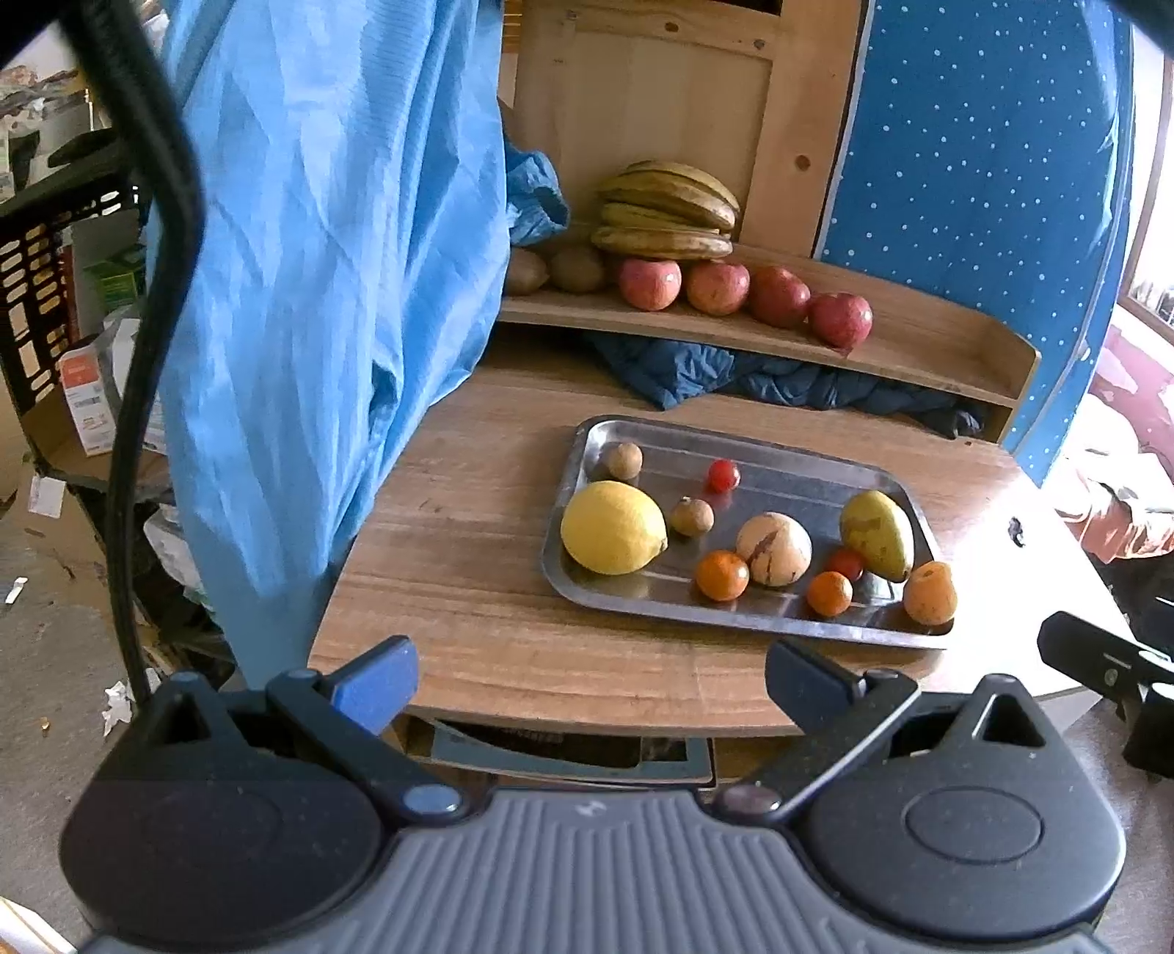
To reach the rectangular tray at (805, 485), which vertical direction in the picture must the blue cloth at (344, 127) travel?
Down

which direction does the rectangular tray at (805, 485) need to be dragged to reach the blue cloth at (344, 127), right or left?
Left

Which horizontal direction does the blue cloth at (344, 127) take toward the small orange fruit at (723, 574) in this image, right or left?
Right

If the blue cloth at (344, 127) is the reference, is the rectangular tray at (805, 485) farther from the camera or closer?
Farther

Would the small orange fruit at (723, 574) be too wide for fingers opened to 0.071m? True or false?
False

